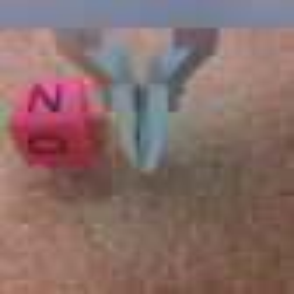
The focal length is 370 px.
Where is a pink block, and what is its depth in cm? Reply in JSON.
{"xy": [54, 120], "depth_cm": 18.4}
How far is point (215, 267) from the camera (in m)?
0.169
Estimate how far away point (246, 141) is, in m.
0.212
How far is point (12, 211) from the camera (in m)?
0.192
